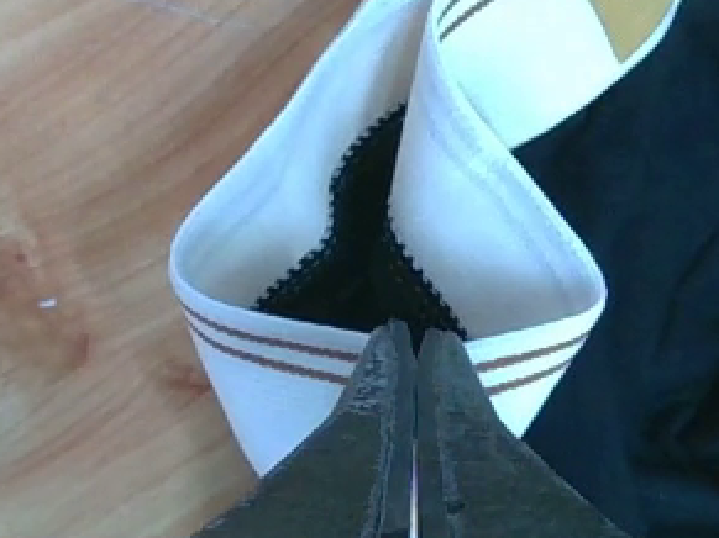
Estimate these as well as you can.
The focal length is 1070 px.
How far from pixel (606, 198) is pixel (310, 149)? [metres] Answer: about 0.059 metres
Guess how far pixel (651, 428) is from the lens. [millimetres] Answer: about 204 millimetres
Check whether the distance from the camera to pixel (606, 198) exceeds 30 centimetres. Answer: no
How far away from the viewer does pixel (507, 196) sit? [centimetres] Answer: about 15.7 centimetres
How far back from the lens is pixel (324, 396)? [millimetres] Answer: about 150 millimetres
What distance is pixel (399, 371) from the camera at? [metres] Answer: about 0.125 metres
